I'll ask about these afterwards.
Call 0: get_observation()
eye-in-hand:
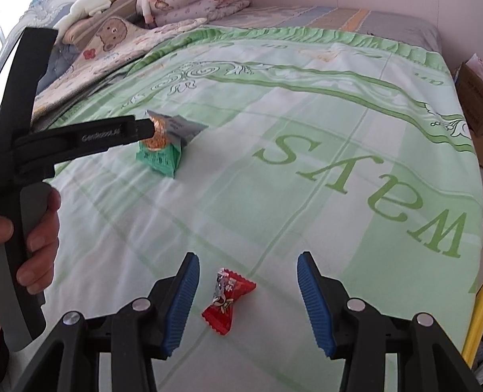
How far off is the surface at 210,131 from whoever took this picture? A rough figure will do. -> approximately 29 cm
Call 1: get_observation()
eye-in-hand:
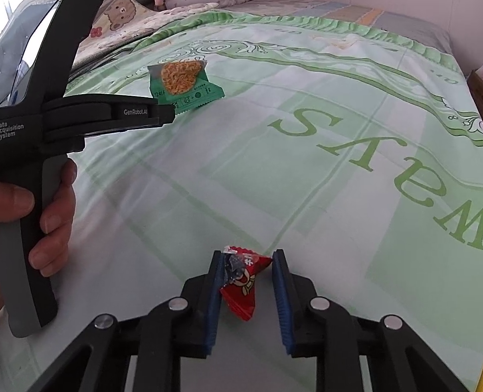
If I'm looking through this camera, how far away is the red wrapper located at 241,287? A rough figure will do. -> approximately 11 cm
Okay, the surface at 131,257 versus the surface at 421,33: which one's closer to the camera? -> the surface at 131,257
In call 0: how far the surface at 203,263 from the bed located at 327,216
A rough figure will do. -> approximately 10 cm
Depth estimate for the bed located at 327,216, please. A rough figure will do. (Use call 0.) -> approximately 18 cm
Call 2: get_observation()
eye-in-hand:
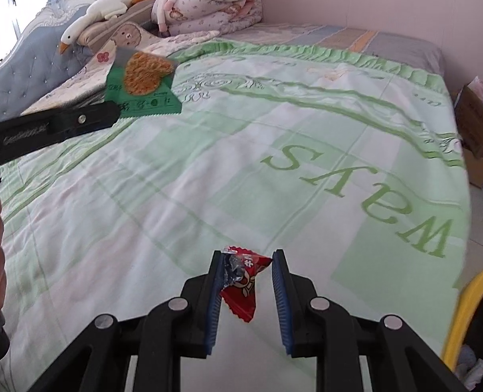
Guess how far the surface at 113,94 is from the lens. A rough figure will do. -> approximately 16 cm
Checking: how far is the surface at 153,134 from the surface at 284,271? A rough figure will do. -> approximately 34 cm
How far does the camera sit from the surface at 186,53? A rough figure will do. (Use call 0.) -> approximately 63 cm
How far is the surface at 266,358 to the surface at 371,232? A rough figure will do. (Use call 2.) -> approximately 14 cm
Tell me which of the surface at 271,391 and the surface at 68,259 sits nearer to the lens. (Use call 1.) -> the surface at 271,391
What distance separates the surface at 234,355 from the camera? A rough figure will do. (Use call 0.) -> approximately 13 cm
